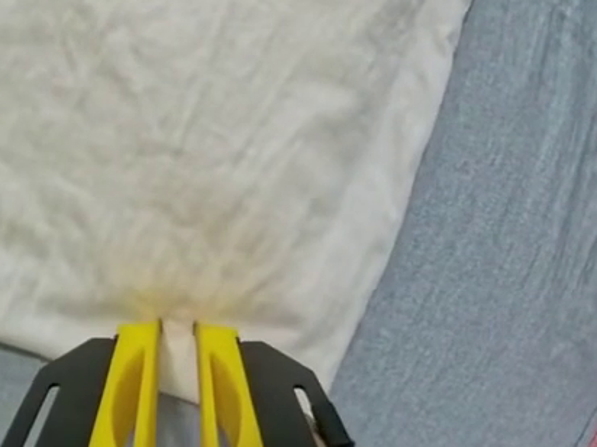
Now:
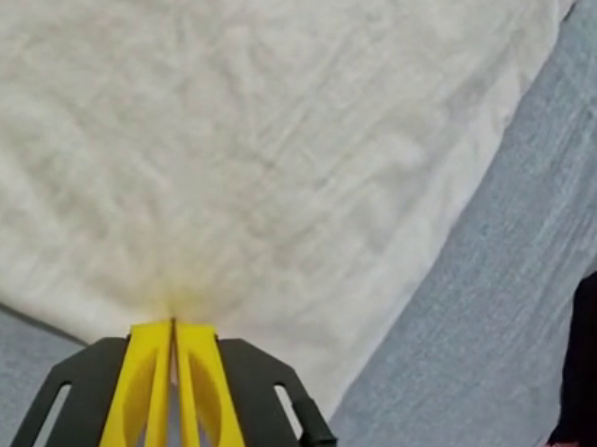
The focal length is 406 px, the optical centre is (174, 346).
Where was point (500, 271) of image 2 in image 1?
[499, 210]
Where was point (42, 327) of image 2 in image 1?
[14, 350]
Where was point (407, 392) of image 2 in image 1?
[418, 367]
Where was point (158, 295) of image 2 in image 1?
[105, 301]
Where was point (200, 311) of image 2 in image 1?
[152, 310]
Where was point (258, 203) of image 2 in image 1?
[178, 192]
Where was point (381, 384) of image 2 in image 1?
[382, 361]
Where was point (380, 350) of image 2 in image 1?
[369, 324]
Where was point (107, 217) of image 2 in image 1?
[43, 238]
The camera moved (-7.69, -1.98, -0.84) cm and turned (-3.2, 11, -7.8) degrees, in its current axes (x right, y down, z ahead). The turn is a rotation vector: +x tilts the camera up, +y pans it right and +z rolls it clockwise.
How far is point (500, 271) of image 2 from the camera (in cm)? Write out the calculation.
In image 1: (499, 210)
Lens distortion: too large to triangulate
Depth: about 28.5 cm
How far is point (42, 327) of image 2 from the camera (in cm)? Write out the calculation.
In image 1: (14, 350)
Lens distortion: too large to triangulate
Depth: about 26.4 cm
